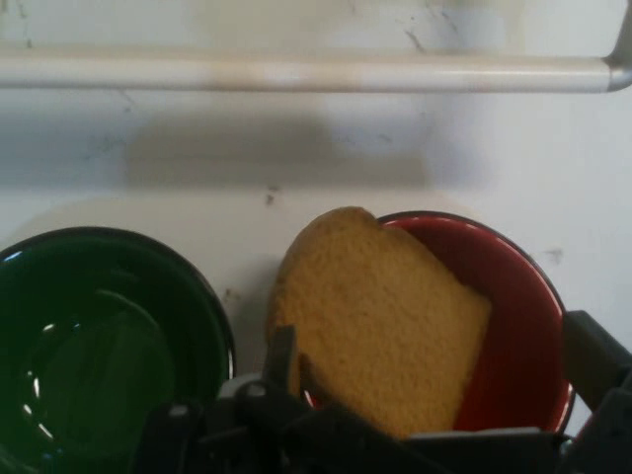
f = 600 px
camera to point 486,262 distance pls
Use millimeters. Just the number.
351

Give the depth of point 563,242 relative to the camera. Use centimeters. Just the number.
41.6

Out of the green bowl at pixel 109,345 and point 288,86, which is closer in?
point 288,86

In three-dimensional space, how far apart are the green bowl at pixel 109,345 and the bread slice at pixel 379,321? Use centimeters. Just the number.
16.3

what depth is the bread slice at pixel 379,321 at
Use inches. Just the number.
12.5

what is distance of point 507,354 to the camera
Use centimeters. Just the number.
35.7

